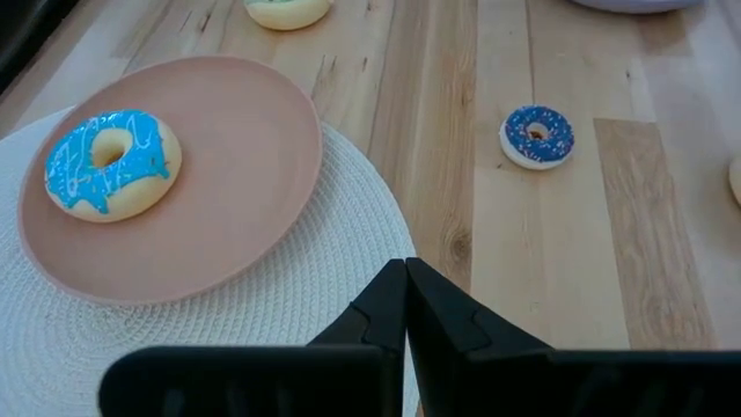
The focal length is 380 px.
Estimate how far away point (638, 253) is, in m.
0.23
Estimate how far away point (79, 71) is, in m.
0.33
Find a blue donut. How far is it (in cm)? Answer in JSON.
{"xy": [78, 180], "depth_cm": 22.5}
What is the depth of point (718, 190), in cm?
24.6
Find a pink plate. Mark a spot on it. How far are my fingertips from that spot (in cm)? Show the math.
Where the fingertips would meet: pixel (408, 278), depth ≈ 11.0 cm
Pink plate: pixel (151, 258), depth ≈ 22.7 cm
Forward = object depth − fingertip depth = 22.7 − 11.0 = 11.7 cm
Right of the fingertips ≈ -14.6 cm
Down from the fingertips ≈ 0.9 cm
Straight-line distance = √(forward² + right² + down²) = √(11.7² + (-14.6)² + 0.9²) = 18.7 cm
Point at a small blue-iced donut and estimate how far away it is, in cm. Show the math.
Position in the image: (536, 132)
Opposite edges: (500, 137), (573, 137)
Size in pixels = 573 − 500 = 73 px
Physical size ≈ 4.8 cm
Distance from the camera = focal length × physical size ÷ size in pixels = 380 × 4.8 ÷ 73 = 25.0 cm
